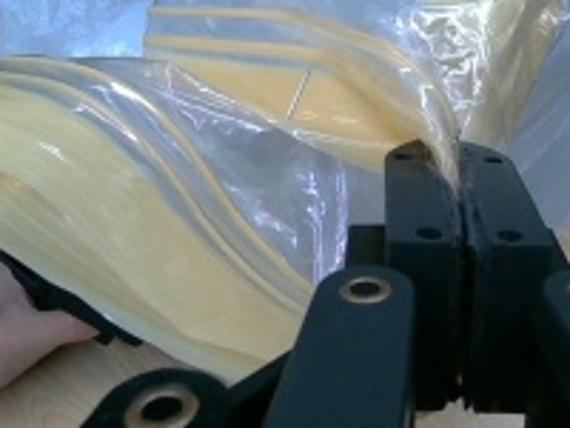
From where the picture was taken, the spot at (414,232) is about 8.2 centimetres away.
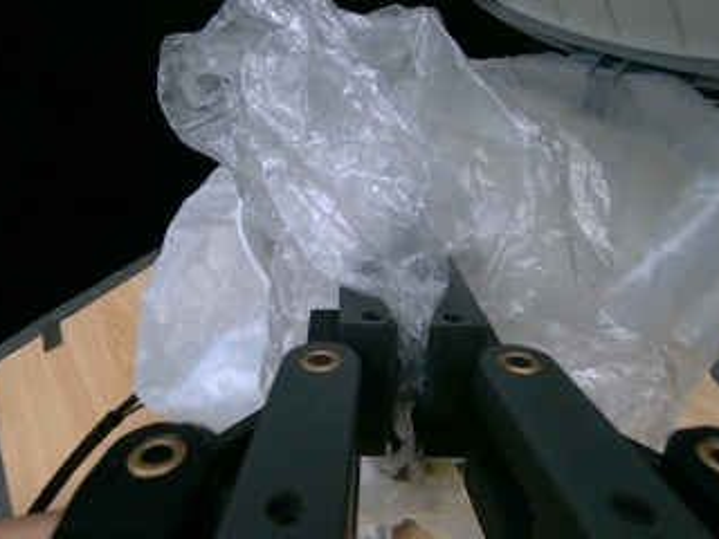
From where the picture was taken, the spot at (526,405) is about 6.4 centimetres away.
